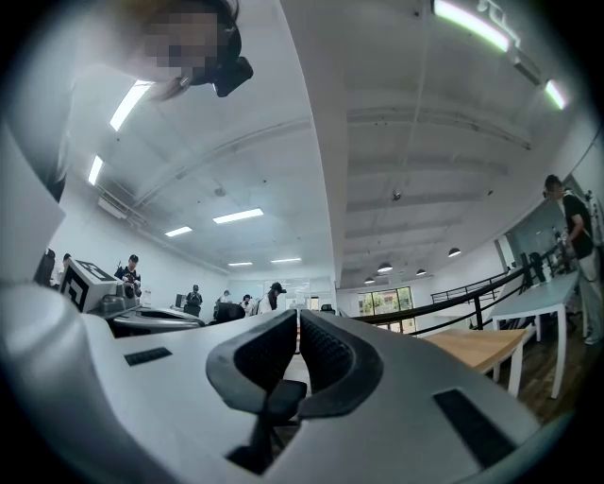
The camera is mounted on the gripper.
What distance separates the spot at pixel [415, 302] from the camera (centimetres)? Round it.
635 cm
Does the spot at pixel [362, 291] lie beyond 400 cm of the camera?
yes
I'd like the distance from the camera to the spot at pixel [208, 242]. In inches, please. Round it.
227 in
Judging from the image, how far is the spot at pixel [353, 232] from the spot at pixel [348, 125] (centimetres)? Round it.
405 cm
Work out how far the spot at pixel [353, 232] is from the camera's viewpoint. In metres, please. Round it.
5.30 m
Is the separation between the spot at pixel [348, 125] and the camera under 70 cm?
no
